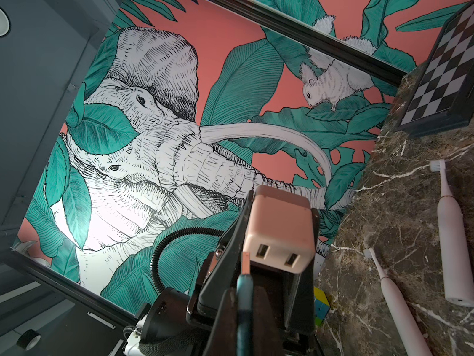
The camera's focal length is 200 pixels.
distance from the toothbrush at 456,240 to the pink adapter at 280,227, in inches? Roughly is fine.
11
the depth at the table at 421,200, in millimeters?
348
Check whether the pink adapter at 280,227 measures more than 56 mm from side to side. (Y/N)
N
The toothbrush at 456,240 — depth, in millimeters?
252
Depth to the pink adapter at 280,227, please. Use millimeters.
121
